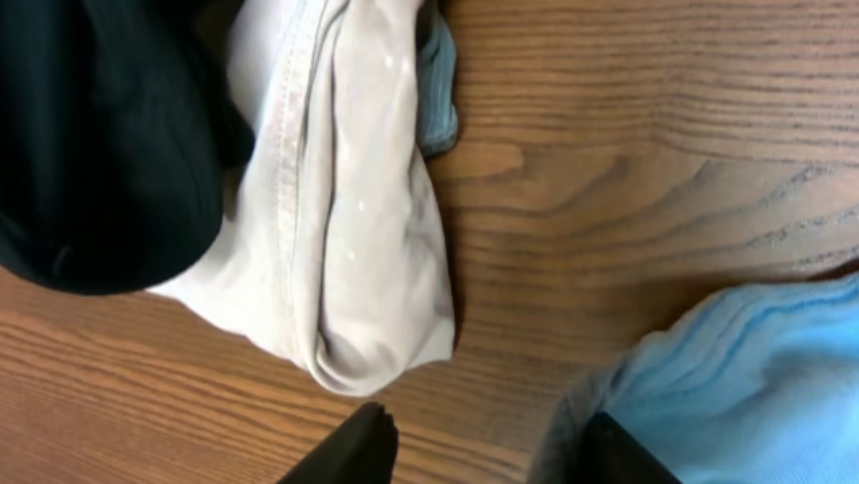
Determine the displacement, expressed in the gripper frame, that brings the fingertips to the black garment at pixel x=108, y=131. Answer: That's 11.0 cm to the left, 3.5 cm up and 8.0 cm forward.
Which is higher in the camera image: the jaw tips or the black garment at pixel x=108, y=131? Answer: The black garment at pixel x=108, y=131 is higher in the camera image.
